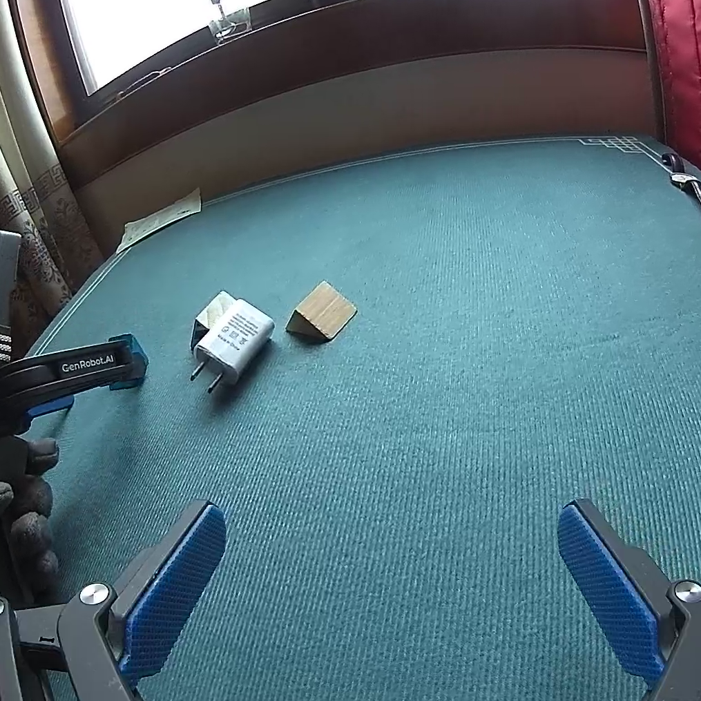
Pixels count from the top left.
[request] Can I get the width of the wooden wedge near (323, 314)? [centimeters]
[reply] 3.7 cm
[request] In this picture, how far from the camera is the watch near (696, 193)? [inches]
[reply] 10.5 in
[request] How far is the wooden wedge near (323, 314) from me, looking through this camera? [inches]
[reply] 9.7 in
